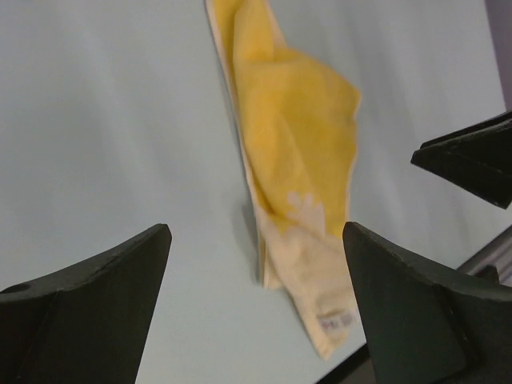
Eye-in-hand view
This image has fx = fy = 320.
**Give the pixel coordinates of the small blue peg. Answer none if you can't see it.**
none

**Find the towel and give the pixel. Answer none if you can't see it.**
<298, 128>

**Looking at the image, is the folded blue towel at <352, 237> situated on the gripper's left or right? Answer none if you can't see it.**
none

